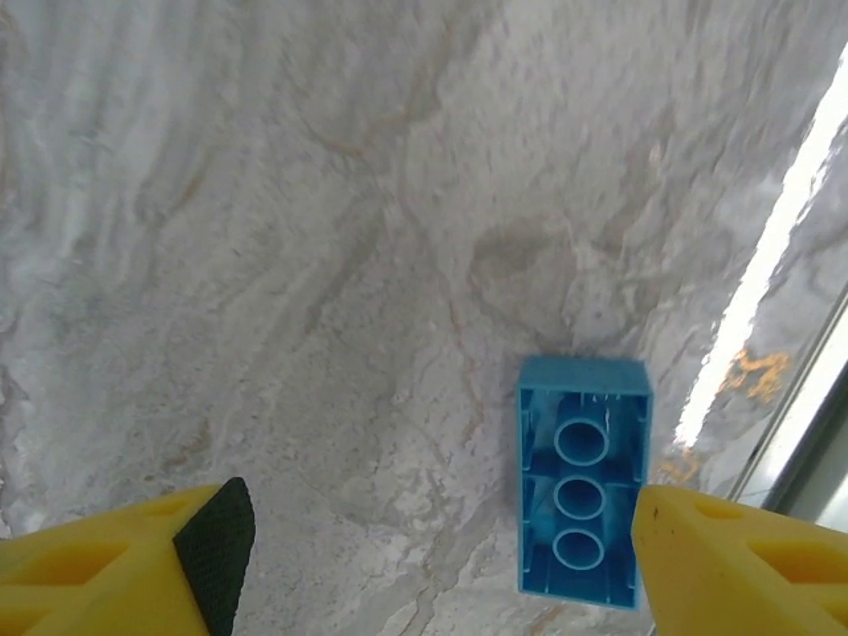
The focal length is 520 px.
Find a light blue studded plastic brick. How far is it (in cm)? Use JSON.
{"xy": [584, 410], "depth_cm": 12.9}
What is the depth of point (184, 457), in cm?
19.9
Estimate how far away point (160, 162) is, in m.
0.164
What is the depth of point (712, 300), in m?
0.131
